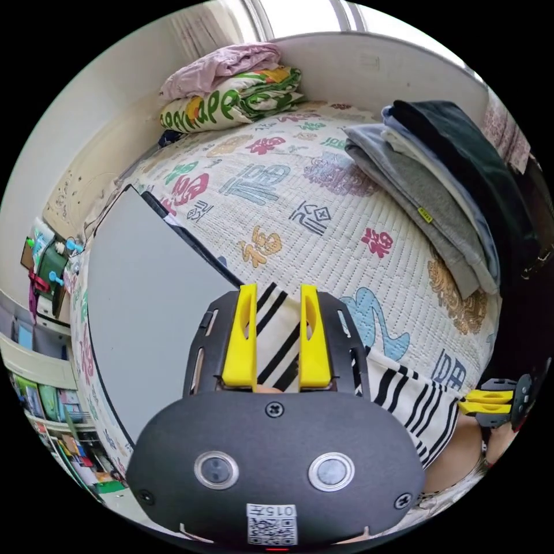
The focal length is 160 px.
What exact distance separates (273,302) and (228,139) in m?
0.78

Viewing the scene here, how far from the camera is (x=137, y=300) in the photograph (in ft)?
0.86

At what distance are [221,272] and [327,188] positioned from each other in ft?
0.85

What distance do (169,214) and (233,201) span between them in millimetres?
199

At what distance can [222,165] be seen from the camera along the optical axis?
41.9cm

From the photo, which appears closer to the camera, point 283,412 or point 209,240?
point 283,412

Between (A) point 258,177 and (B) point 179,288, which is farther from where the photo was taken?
(A) point 258,177

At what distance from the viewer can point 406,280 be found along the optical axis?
197 millimetres

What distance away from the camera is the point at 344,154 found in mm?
334

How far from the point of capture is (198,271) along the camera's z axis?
25.0 centimetres

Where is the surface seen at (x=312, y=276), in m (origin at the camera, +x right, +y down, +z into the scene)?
(0.047, -0.009, 0.228)

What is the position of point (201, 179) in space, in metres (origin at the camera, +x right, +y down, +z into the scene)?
(-0.242, -0.318, 0.406)

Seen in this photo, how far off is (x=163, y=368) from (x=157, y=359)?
0.02 m

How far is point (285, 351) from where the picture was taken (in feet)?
0.56

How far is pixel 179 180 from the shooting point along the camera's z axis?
0.45 metres

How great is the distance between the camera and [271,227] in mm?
272

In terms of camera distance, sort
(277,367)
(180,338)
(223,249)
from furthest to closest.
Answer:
(223,249)
(180,338)
(277,367)

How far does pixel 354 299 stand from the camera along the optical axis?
205mm

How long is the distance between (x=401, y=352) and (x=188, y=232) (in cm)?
43.4

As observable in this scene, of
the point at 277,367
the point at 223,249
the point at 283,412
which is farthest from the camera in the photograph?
the point at 223,249

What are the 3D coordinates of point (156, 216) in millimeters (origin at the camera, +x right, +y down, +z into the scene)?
(-350, -188, 358)

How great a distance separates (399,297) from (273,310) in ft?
0.58
